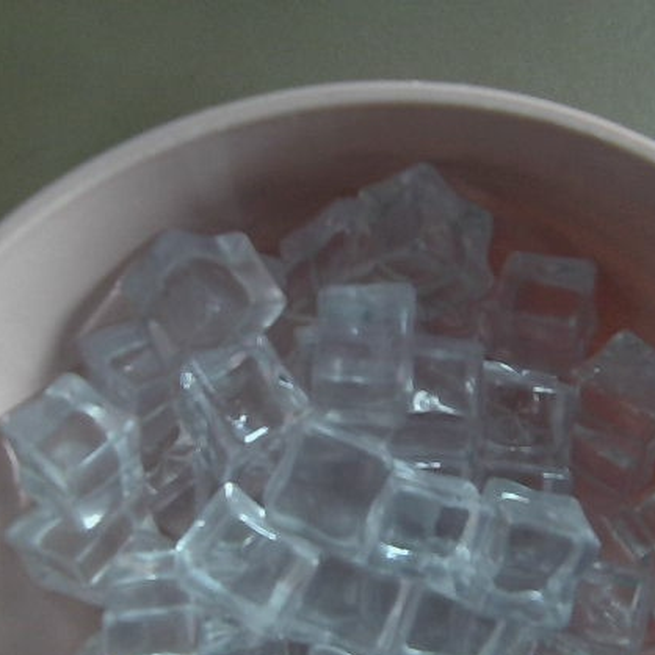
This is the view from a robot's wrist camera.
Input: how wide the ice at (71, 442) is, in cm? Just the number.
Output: 2.9
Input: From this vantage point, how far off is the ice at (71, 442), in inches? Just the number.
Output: 6.2
